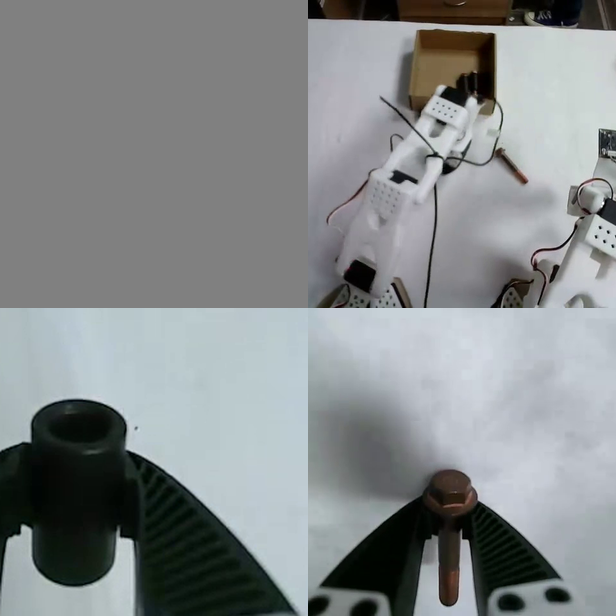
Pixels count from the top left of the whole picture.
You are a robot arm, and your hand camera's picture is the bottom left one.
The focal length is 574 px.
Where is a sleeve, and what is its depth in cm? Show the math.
Position in the image: (78, 505)
Endpoints: (79, 586), (81, 400)
Size in pixels = √((81 - 79)² + (586 - 400)²) = 186 px
True size ≈ 4.1 cm
Depth = focal length × true size / size in pixels = 574 × 4.1 / 186 = 12.7 cm
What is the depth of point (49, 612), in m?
0.185
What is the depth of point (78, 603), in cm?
18.6
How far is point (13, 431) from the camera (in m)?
0.184
